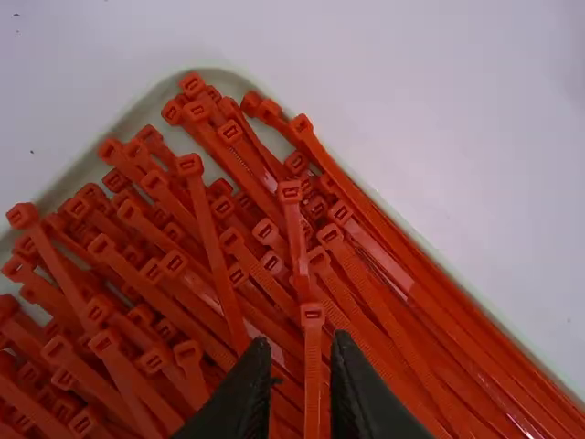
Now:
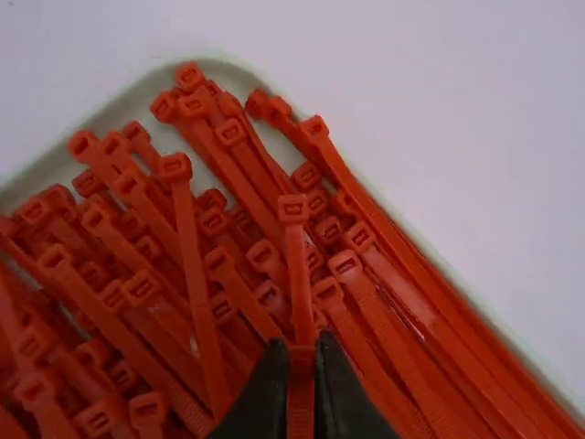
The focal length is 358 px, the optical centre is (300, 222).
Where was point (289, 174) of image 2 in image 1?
[281, 161]
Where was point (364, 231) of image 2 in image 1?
[344, 208]
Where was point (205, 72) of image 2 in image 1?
[205, 79]
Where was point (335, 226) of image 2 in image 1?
[321, 204]
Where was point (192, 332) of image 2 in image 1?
[215, 294]
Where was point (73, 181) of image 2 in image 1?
[103, 179]
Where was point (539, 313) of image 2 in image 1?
[488, 263]
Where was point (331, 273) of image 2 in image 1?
[319, 243]
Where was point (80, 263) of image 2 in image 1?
[122, 248]
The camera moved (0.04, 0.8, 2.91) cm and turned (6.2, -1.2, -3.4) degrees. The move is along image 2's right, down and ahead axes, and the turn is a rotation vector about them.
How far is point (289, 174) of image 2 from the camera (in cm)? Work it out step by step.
In image 1: (281, 161)
Lens distortion: small
Without the rotation = (281, 161) rotated by (-6.2, 1.2, 3.4) degrees = (291, 200)
Disparity in y = 200 - 174 = 26 px
Pixels from centre = 200 - 222 = -22 px
Depth = (focal length * move down - pixels from centre * move ahead) / disparity = (358 * 0.8 - (-22) * 2.91) / 26 = (286.4 - (-64.02)) / 26 = 350.42 / 26 = 13.5 cm
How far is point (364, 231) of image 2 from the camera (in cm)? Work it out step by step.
In image 1: (344, 208)
Lens distortion: small
Without the rotation = (344, 208) rotated by (-6.2, 1.2, 3.4) degrees = (351, 250)
Disparity in y = 250 - 231 = 19 px
Pixels from centre = 250 - 222 = 28 px
Depth = (focal length * move down - pixels from centre * move ahead) / disparity = (358 * 0.8 - 28 * 2.91) / 19 = (286.4 - 81.48) / 19 = 204.92 / 19 = 10.8 cm
